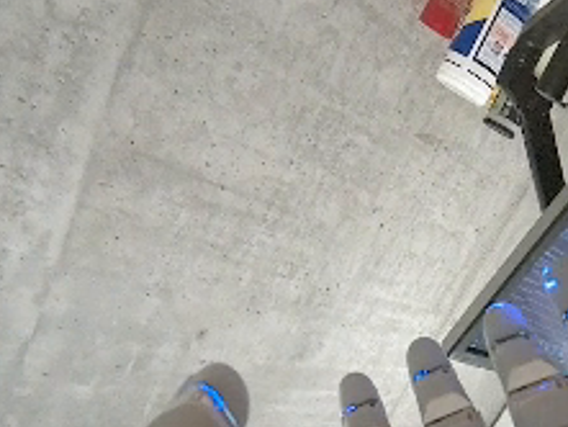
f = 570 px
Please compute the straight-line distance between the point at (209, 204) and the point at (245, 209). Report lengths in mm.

81

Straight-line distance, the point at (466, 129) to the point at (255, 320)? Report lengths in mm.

672

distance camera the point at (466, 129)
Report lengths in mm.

1420

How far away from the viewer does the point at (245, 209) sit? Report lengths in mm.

1192

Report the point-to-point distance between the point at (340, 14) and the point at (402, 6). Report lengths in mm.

147

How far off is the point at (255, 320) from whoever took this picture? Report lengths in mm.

1335

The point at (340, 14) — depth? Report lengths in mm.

1121

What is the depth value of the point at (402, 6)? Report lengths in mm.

1183

